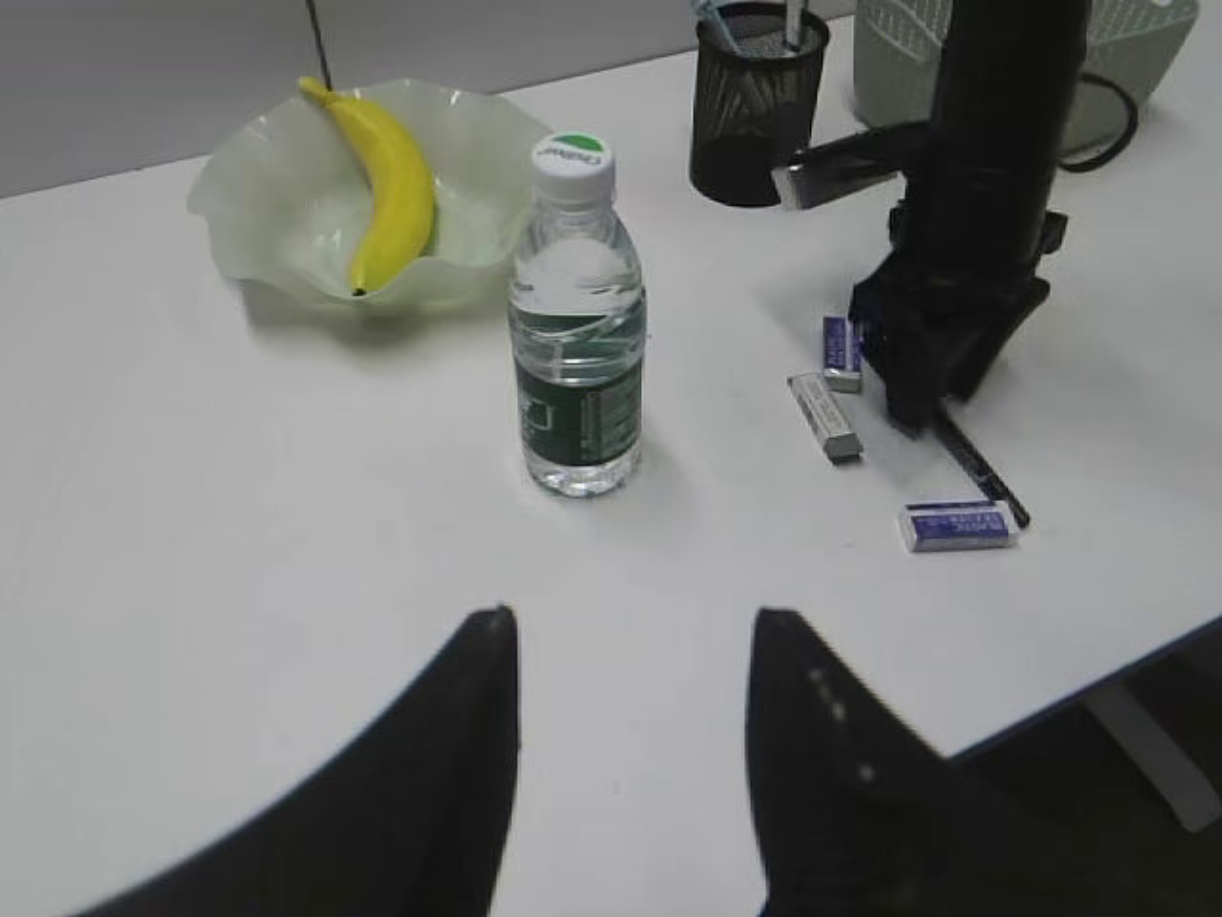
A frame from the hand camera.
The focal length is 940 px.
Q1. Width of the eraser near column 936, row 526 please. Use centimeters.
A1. 2.2cm.

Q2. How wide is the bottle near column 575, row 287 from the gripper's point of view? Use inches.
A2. 2.2in.

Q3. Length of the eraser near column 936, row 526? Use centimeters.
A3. 5.2cm.

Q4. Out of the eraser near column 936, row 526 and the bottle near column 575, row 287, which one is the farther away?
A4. The eraser.

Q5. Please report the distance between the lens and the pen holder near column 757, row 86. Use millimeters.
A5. 565mm.

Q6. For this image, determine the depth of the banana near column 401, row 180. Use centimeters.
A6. 57.4cm.

